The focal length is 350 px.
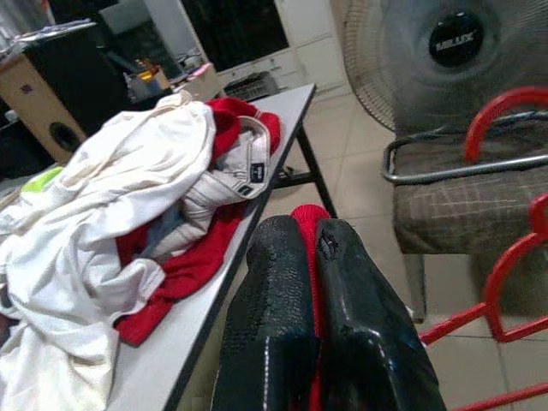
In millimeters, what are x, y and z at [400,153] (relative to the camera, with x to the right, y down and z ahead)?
(352, -155, 977)

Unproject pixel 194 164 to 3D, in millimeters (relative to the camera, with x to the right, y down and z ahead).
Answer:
(-110, -59, 470)

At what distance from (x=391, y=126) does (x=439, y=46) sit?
8.59 inches

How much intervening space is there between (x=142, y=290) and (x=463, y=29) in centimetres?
74.2

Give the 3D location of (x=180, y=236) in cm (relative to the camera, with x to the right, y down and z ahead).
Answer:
(-12.6, 3.7, 45.8)

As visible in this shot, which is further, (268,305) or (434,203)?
(434,203)

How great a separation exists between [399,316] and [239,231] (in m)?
0.415

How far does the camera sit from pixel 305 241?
0.083m

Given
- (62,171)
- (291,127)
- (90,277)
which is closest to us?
(90,277)

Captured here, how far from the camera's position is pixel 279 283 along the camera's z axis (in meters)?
0.064

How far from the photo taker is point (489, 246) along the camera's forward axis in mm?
767

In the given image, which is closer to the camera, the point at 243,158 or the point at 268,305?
the point at 268,305

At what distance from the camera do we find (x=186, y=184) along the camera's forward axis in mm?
450

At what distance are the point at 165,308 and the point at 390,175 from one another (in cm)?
68.1

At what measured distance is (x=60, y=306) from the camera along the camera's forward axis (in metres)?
0.371

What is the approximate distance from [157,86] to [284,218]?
145.6cm

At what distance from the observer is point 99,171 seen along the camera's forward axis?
0.469 m

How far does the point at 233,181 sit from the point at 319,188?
0.486m

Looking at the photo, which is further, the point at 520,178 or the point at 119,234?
the point at 520,178

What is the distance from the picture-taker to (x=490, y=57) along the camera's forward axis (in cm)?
69.3

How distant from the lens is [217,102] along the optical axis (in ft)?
2.142

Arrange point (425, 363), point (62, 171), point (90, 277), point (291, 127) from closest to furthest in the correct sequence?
point (425, 363), point (90, 277), point (62, 171), point (291, 127)

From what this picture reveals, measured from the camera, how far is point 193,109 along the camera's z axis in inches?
21.03
